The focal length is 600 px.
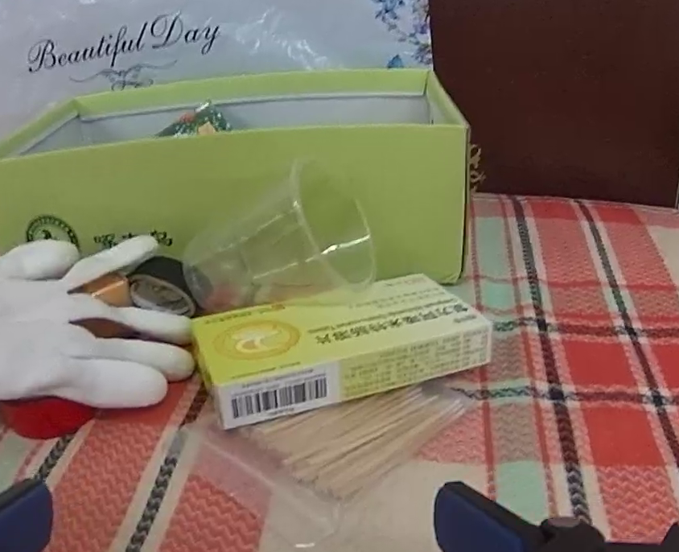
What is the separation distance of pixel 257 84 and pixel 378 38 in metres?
0.095

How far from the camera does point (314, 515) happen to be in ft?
0.632

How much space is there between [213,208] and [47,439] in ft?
0.469

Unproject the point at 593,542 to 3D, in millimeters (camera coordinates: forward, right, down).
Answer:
(80, 41, 39)

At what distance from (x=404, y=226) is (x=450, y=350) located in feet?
0.281

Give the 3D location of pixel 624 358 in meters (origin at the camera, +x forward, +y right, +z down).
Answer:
(0.265, 0.140, 0.036)

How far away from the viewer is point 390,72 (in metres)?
0.416

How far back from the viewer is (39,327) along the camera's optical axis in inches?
9.09

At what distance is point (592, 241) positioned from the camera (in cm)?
36.0

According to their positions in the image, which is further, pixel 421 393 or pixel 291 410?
pixel 421 393

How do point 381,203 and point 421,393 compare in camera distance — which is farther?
point 381,203

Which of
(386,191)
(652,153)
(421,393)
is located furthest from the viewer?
(652,153)

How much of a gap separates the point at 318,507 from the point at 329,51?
33.3 centimetres

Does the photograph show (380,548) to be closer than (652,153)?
Yes

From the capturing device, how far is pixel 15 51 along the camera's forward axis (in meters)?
0.435

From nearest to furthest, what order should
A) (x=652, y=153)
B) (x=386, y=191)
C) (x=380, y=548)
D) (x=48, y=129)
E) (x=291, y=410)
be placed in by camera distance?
(x=380, y=548), (x=291, y=410), (x=386, y=191), (x=48, y=129), (x=652, y=153)

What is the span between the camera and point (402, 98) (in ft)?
1.386

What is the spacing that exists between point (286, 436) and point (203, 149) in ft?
0.481

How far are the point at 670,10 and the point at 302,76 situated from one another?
291 millimetres

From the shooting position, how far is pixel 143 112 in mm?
432

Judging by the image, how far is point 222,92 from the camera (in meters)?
0.424

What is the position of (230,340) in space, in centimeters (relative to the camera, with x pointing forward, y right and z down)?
(24.3, -4.5, 2.7)

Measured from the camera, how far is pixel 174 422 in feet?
0.762
